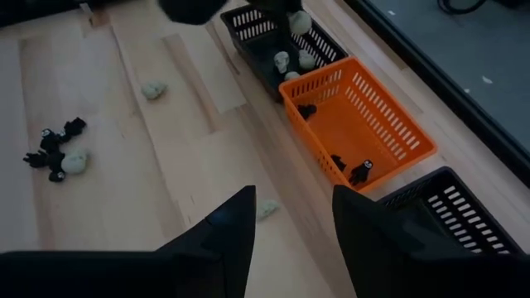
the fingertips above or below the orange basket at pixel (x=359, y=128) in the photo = below
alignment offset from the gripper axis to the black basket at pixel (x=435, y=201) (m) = right by 0.176 and down by 0.101
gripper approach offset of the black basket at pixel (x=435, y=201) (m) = 0.162
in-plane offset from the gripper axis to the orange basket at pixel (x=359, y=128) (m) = right by 0.112 and down by 0.042
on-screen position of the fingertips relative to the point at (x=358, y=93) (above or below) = below
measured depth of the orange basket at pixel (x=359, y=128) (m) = 0.357
